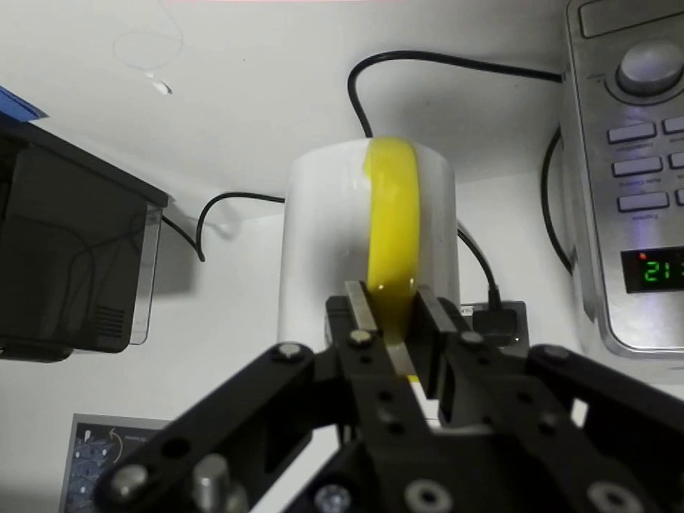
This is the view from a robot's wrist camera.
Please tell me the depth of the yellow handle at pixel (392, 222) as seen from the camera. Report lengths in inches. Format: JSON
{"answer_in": 6.4}
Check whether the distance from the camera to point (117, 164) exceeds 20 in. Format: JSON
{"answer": true}
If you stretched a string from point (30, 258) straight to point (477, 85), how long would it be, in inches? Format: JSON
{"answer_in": 19.4}
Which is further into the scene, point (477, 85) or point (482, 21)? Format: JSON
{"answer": "point (477, 85)"}
